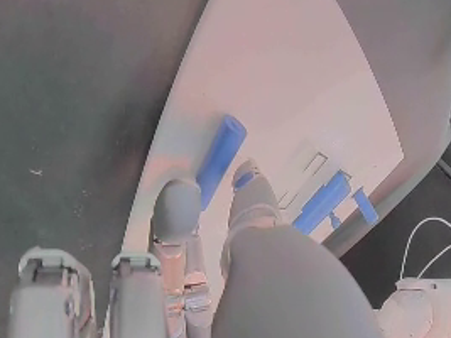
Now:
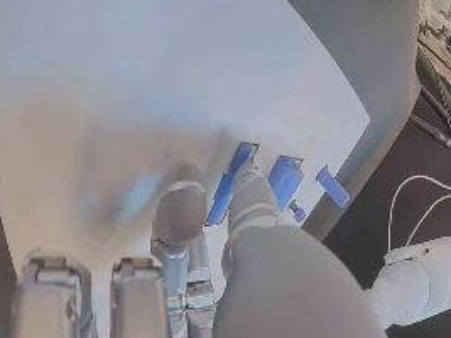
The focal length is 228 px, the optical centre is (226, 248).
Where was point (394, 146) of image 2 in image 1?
[420, 184]
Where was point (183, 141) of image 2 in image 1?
[282, 138]
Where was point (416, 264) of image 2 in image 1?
[423, 296]
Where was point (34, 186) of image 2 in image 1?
[186, 134]
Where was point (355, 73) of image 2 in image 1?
[399, 117]
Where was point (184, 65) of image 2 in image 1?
[301, 89]
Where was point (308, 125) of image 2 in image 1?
[357, 150]
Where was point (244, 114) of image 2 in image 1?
[321, 131]
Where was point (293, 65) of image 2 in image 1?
[359, 104]
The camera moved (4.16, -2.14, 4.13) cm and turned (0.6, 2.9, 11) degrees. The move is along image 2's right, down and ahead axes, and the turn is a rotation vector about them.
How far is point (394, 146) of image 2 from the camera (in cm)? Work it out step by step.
In image 1: (420, 184)
Lens distortion: too large to triangulate
Estimated depth ≈ 59.2 cm
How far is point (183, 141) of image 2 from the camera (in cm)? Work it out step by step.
In image 1: (282, 138)
Lens distortion: too large to triangulate
Estimated depth ≈ 11.1 cm
